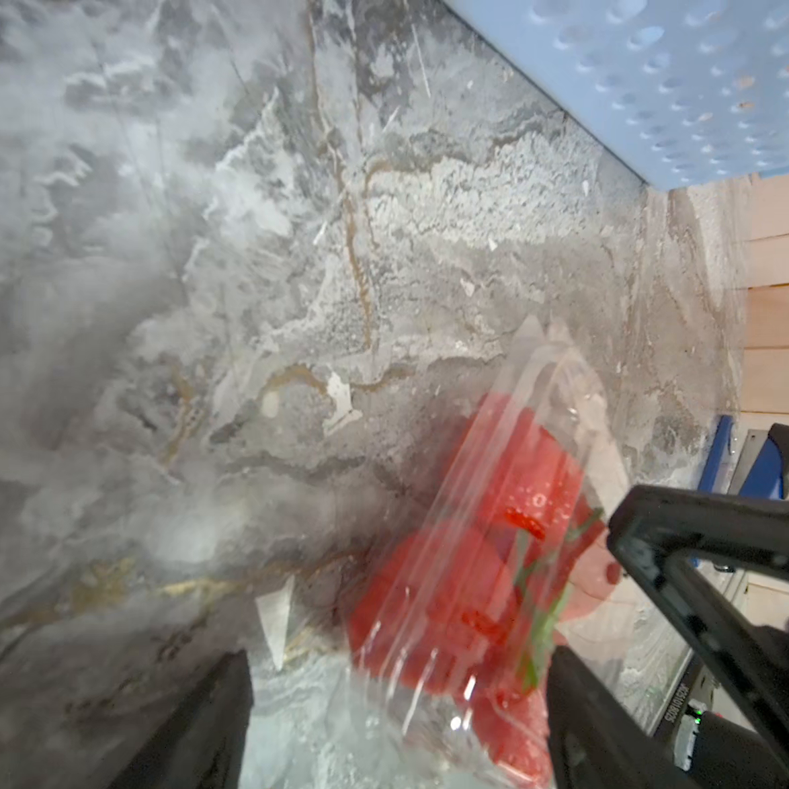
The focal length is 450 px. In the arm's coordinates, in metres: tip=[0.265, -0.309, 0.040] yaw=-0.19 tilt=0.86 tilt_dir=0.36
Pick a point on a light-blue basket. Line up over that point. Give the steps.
Light-blue basket: pixel (710, 88)
Going straight down, the gripper lands at: (327, 624)
Gap right in the picture ≈ 0.118 m
Gap up in the picture ≈ 0.146 m
Picture right, in the arm's axes = (cos(yaw), sin(yaw)) = (cos(-0.19), sin(-0.19)) = (0.982, -0.189)
Picture up, in the arm's axes = (-sin(yaw), cos(yaw)) = (0.189, 0.982)
Move = gap right × picture right + gap up × picture up = 0.118 × (0.982, -0.189) + 0.146 × (0.189, 0.982) = (0.143, 0.121) m
Target = tip + move = (0.265, -0.309) + (0.143, 0.121) = (0.408, -0.188) m
Distance to move = √(0.143² + 0.121²) = 0.187 m
Lined up before moving (within 0.02 m)? 0.187 ≥ 0.02, so no
